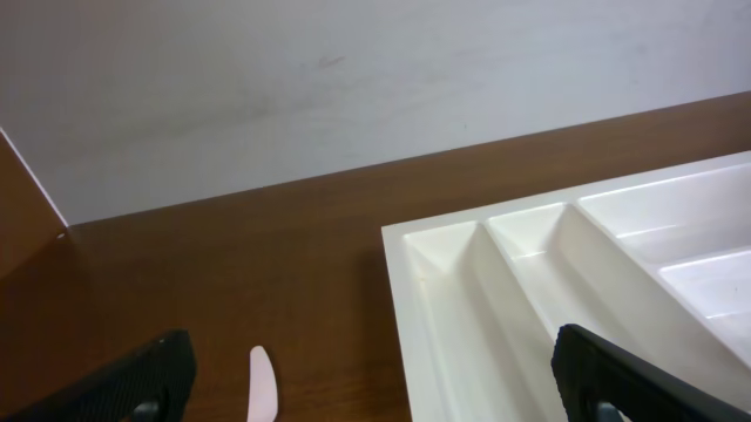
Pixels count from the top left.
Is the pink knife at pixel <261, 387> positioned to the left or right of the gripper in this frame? The answer is left.
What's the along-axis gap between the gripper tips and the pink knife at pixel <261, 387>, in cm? Roughly 13.1 centimetres ahead of the tips.
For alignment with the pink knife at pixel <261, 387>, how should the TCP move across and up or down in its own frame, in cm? Move the gripper 8.9 centimetres to the left and 17.8 centimetres down.
